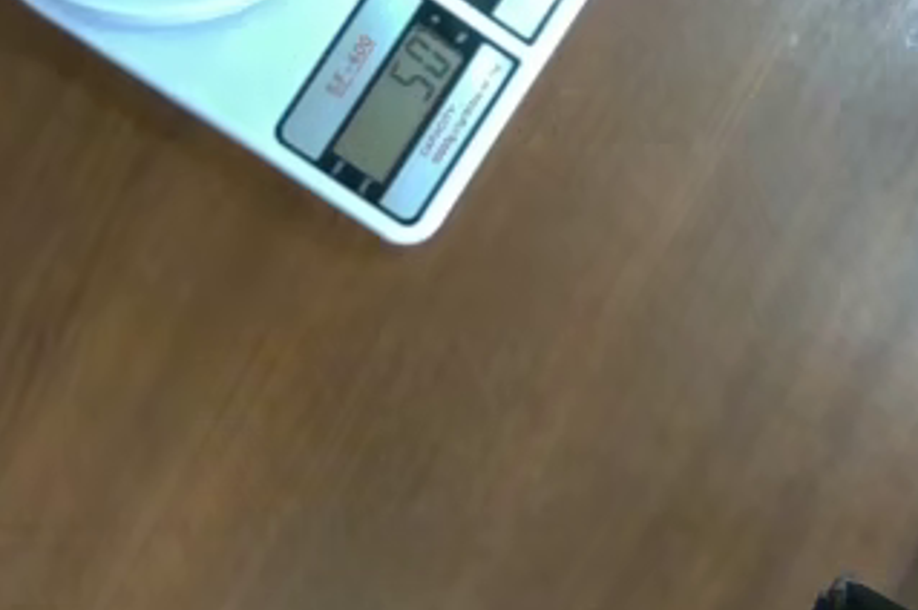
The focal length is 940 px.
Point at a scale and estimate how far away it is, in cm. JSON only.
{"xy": [343, 24], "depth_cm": 30.6}
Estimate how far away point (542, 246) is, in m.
0.326
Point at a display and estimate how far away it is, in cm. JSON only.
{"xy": [415, 79], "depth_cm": 31.0}
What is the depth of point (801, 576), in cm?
32.2
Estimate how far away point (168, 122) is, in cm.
32.6
